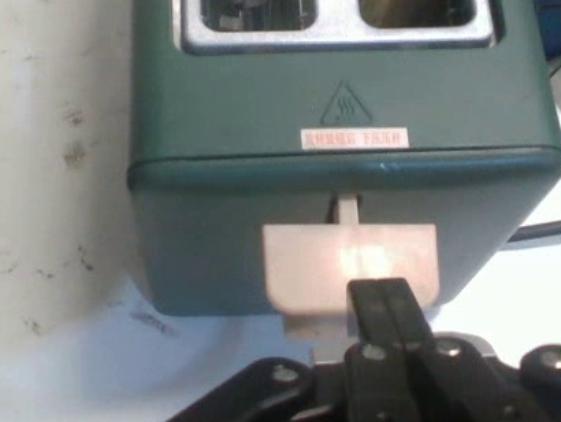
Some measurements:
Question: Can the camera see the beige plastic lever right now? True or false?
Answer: true

